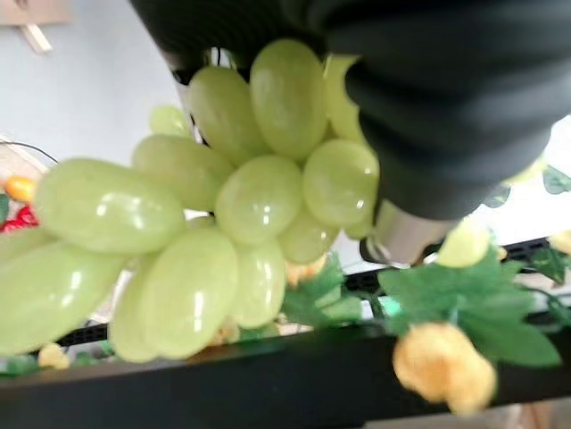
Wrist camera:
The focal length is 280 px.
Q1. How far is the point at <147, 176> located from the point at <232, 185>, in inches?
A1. Taking depth into account, the point at <147, 176> and the point at <232, 185> are 0.9 inches apart.

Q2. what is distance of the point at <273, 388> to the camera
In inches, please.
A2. The point at <273, 388> has a depth from the camera of 5.4 inches.

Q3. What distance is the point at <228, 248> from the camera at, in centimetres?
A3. From the lens, the point at <228, 248> is about 8.3 centimetres away.

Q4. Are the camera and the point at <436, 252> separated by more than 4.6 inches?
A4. No.

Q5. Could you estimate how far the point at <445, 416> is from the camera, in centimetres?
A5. The estimated depth of the point at <445, 416> from the camera is 11.7 centimetres.

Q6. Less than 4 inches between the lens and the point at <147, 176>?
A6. Yes.

